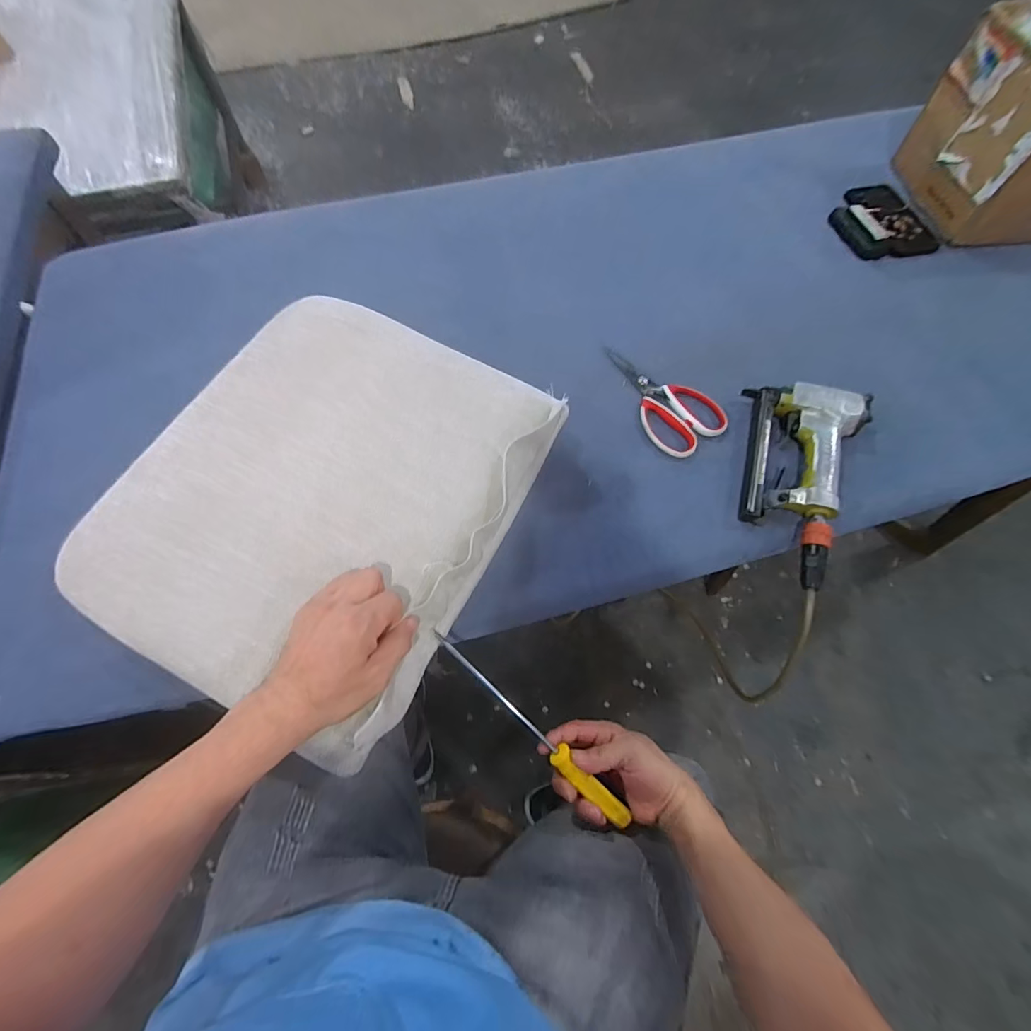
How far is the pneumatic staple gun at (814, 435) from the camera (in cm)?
54.0
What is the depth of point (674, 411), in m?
0.58
